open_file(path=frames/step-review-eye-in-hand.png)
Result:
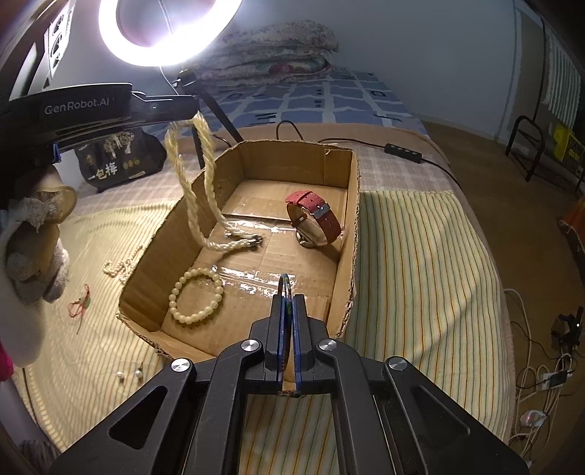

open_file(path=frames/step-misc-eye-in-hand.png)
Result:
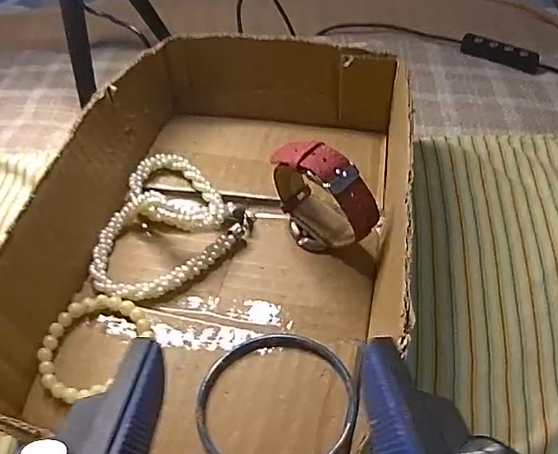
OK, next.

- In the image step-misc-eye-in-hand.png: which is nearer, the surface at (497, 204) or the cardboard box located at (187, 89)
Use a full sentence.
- Of the surface at (497, 204) and the cardboard box located at (187, 89), the lower depth value goes to the surface at (497, 204).
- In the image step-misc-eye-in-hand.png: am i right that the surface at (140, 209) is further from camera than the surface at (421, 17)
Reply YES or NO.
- NO
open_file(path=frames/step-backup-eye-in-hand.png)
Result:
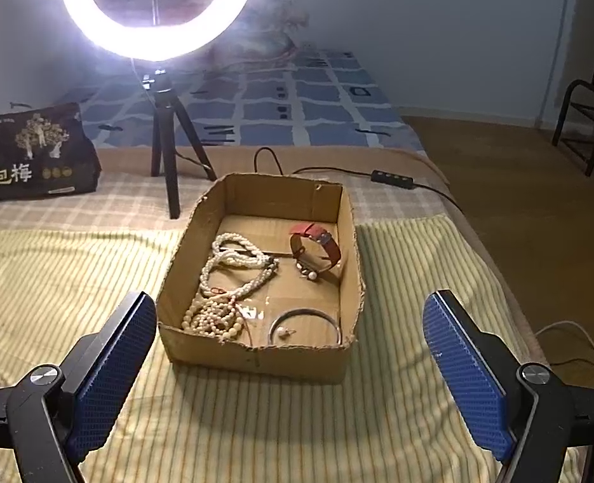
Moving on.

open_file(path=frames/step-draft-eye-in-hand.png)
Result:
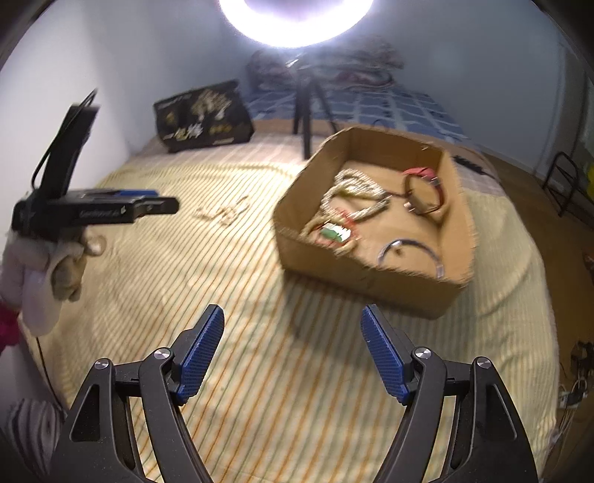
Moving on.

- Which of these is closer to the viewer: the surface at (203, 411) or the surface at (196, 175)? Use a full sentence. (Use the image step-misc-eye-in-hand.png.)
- Between the surface at (203, 411) and the surface at (196, 175), the one that comes first in depth is the surface at (203, 411).
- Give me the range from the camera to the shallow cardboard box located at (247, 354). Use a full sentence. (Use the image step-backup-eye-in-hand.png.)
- The distance from the camera to the shallow cardboard box located at (247, 354) is 30.4cm.
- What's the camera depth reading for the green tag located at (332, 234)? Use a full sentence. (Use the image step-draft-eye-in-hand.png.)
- The distance from the camera to the green tag located at (332, 234) is 24.1cm.
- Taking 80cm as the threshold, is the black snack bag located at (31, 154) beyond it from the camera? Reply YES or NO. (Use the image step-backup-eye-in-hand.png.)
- NO
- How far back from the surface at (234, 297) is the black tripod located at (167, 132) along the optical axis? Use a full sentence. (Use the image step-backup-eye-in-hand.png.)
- The black tripod located at (167, 132) is farther from the camera than the surface at (234, 297) by 11.2cm.
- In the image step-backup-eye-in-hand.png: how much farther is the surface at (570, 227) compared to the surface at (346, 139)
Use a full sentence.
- Subtracting the depth of the surface at (346, 139) from that of the surface at (570, 227) gives 32.9cm.
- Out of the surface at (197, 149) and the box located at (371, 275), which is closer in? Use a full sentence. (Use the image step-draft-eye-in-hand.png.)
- Of the surface at (197, 149) and the box located at (371, 275), nearest the camera position is the box located at (371, 275).
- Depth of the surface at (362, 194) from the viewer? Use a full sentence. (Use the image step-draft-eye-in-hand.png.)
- The estimated depth of the surface at (362, 194) from the camera is 28.7cm.
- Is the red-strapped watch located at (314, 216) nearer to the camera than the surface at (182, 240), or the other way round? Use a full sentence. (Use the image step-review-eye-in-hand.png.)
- Comparing the surface at (182, 240) with the red-strapped watch located at (314, 216), the nearer to the camera is the red-strapped watch located at (314, 216).
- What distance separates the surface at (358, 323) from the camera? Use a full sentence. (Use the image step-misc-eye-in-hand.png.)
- The camera depth at the surface at (358, 323) is 25.7cm.
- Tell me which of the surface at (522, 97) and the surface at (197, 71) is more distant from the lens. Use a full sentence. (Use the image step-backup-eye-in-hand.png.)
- When the surface at (522, 97) and the surface at (197, 71) are compared by camera distance, the farther is the surface at (522, 97).
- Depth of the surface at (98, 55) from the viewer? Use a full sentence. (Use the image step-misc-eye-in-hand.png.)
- The image puts the surface at (98, 55) at a depth of 45.6cm.
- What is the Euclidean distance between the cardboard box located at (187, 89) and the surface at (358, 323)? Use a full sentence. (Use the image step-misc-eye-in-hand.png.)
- The distance from the cardboard box located at (187, 89) to the surface at (358, 323) is 20.6cm.
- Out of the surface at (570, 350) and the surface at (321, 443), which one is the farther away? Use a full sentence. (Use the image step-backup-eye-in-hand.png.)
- From the camera's viewpoint, the farther of the surface at (570, 350) and the surface at (321, 443) is the surface at (570, 350).
